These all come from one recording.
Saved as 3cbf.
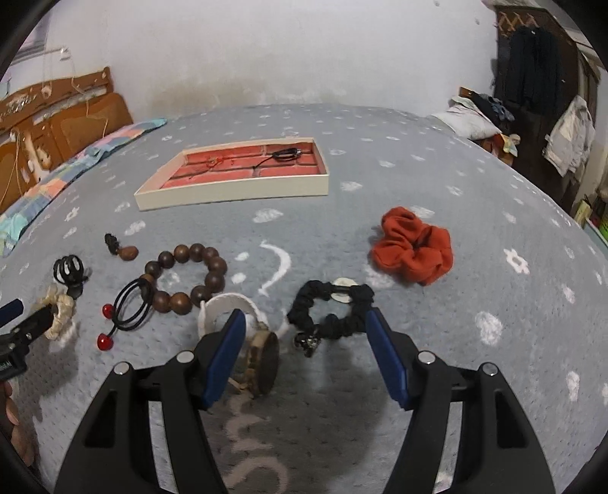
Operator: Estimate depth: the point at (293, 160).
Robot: 46.7 centimetres
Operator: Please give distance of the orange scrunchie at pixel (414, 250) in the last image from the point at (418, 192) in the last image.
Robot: 20.4 centimetres
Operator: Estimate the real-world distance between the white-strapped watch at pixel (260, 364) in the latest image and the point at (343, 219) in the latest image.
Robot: 21.2 centimetres
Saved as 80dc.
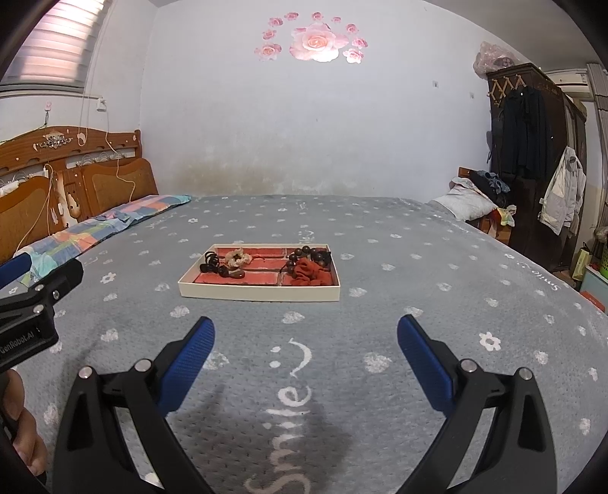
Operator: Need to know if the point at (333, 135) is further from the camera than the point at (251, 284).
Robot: yes
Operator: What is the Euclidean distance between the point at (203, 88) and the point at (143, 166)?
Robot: 77.2 centimetres
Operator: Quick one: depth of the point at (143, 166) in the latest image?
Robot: 143.9 centimetres
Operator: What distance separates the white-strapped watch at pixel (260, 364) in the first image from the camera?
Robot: 12.1 centimetres
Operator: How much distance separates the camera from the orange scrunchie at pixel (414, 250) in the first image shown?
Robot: 20.7 centimetres
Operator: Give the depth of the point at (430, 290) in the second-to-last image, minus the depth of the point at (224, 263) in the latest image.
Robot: -40.4 centimetres
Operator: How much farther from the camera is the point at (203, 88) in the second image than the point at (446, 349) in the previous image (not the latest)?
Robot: 120.7 centimetres
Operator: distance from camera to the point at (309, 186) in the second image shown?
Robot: 167.7 centimetres
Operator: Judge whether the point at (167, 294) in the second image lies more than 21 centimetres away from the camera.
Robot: yes
